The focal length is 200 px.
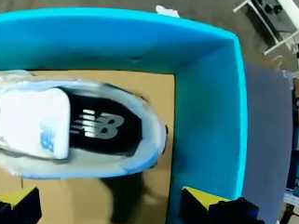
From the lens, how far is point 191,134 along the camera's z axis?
22.8 cm

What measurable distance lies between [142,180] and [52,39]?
20.7 cm

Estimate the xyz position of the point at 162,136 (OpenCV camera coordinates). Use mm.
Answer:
(9, 17, 139)

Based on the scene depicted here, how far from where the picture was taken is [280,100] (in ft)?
1.175

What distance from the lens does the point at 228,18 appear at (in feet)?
4.345

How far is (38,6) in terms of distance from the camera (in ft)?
3.034

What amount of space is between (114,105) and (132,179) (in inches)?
4.43

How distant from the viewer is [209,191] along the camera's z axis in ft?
0.592

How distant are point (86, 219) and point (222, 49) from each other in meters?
0.265

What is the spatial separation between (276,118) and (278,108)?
25 millimetres

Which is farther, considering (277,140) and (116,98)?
(277,140)

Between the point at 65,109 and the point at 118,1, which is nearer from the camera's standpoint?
the point at 65,109

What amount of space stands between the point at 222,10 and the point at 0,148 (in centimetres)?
160.2

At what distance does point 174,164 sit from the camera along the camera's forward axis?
0.264m

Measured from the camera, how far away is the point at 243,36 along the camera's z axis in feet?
4.451

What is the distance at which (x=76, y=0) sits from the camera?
99.2 cm

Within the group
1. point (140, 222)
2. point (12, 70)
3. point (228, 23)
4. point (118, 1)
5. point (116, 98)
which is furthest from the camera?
point (228, 23)

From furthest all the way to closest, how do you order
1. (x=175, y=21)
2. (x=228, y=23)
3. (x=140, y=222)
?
(x=228, y=23) → (x=140, y=222) → (x=175, y=21)

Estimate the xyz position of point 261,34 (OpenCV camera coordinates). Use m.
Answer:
(1.022, -0.672, 1.443)

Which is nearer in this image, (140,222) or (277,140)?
(140,222)

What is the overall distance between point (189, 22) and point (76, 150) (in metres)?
0.164

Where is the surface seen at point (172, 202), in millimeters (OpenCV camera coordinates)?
(36, 128, 257)

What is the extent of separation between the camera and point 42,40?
14.5cm
